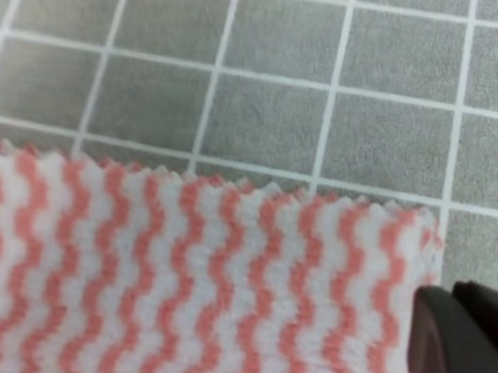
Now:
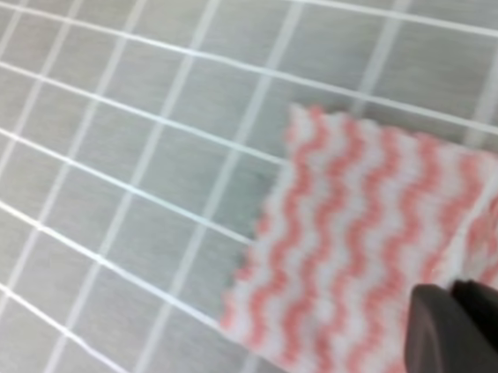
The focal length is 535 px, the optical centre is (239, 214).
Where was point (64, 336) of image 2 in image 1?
out of view
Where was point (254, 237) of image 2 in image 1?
out of view
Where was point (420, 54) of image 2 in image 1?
[31, 71]
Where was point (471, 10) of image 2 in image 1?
[74, 29]
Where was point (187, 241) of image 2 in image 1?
out of view
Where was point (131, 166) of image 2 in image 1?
out of view
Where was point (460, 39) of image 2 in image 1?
[66, 55]
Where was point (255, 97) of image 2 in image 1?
out of view
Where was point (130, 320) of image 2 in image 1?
out of view
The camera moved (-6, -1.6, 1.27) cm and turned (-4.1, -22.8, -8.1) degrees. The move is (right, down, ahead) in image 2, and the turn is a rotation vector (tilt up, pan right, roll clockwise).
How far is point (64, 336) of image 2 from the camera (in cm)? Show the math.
In image 1: out of view, so can't triangulate
Depth by eye ≈ 26.4 cm
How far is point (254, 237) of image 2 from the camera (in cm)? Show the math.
In image 1: out of view, so can't triangulate
Depth by eye ≈ 23.5 cm
